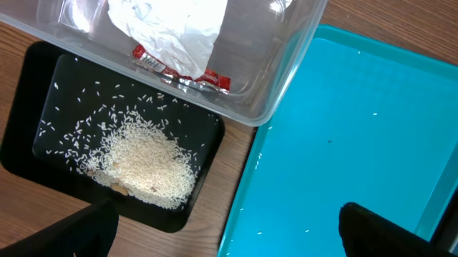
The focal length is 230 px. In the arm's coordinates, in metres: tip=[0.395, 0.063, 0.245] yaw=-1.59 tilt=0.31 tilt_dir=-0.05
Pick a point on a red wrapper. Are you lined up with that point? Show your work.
Red wrapper: at (220, 81)
Where the gripper would land: (227, 128)
Error right in the image ≈ -0.010 m
Error up in the image ≈ 0.064 m
Image right, in the arm's axes = (cos(yaw), sin(yaw)) = (cos(-1.59), sin(-1.59)) = (-0.019, -1.000)
Image up, in the arm's axes = (-sin(yaw), cos(yaw)) = (1.000, -0.019)
Move = error right × image right + error up × image up = -0.010 × (-0.019, -1.000) + 0.064 × (1.000, -0.019) = (0.064, 0.009) m
Target = tip + move = (0.395, 0.063) + (0.064, 0.009) = (0.459, 0.072) m
Distance to move = √(0.064² + 0.009²) = 0.065 m
Lined up (within 0.02 m)? 0.065 ≥ 0.02, so no
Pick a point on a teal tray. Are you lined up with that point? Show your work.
Teal tray: at (356, 139)
Where the gripper would land: (227, 128)
Error right in the image ≈ 0.189 m
Error up in the image ≈ -0.015 m
Image right, in the arm's axes = (cos(yaw), sin(yaw)) = (cos(-1.59), sin(-1.59)) = (-0.019, -1.000)
Image up, in the arm's axes = (-sin(yaw), cos(yaw)) = (1.000, -0.019)
Move = error right × image right + error up × image up = 0.189 × (-0.019, -1.000) + (-0.015) × (1.000, -0.019) = (-0.019, -0.189) m
Target = tip + move = (0.395, 0.063) + (-0.019, -0.189) = (0.376, -0.126) m
Distance to move = √((-0.019)² + (-0.189)²) = 0.190 m
Lined up (within 0.02 m)? 0.190 ≥ 0.02, so no
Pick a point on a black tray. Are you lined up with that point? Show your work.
Black tray: at (40, 167)
Where the gripper would land: (227, 128)
Error right in the image ≈ -0.282 m
Error up in the image ≈ -0.061 m
Image right, in the arm's axes = (cos(yaw), sin(yaw)) = (cos(-1.59), sin(-1.59)) = (-0.019, -1.000)
Image up, in the arm's axes = (-sin(yaw), cos(yaw)) = (1.000, -0.019)
Move = error right × image right + error up × image up = -0.282 × (-0.019, -1.000) + (-0.061) × (1.000, -0.019) = (-0.056, 0.283) m
Target = tip + move = (0.395, 0.063) + (-0.056, 0.283) = (0.339, 0.346) m
Distance to move = √((-0.056)² + 0.283²) = 0.288 m
Lined up (within 0.02 m)? 0.288 ≥ 0.02, so no
